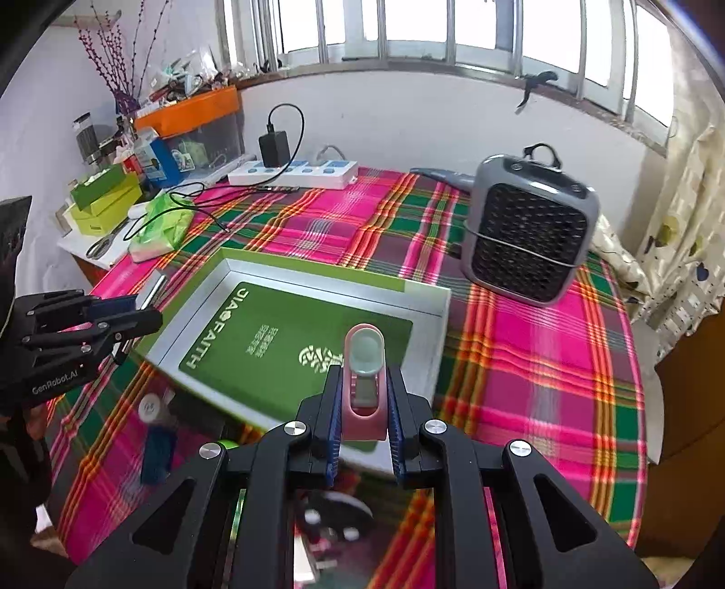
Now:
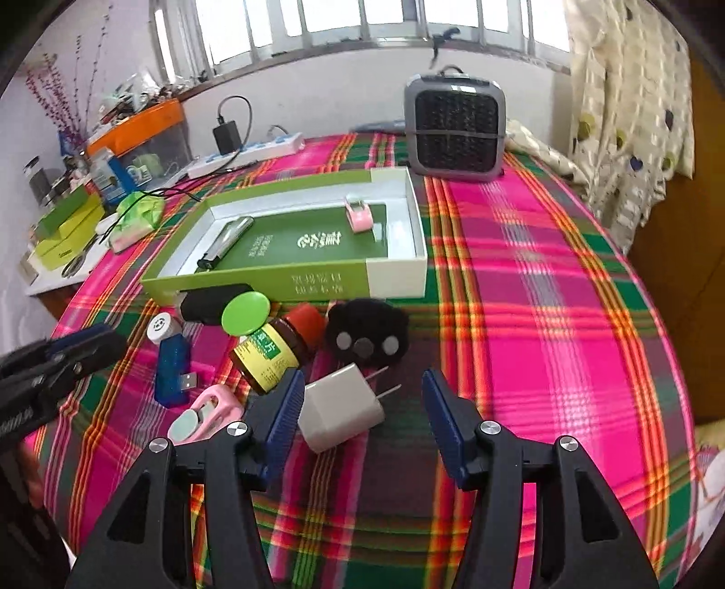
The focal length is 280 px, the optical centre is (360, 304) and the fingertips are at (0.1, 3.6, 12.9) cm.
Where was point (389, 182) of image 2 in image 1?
[424, 300]
